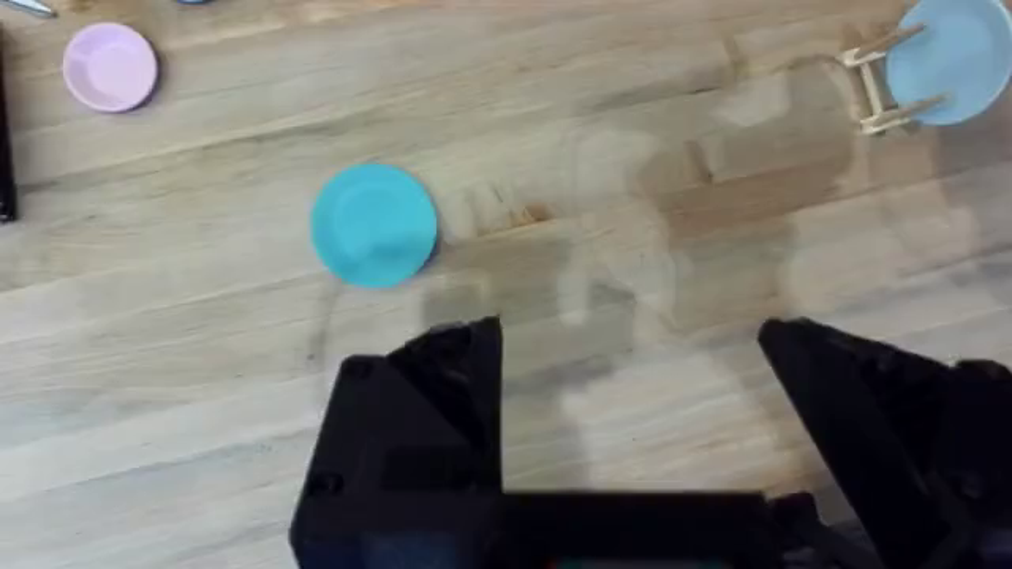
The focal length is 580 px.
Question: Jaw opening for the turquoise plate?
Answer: 119 mm

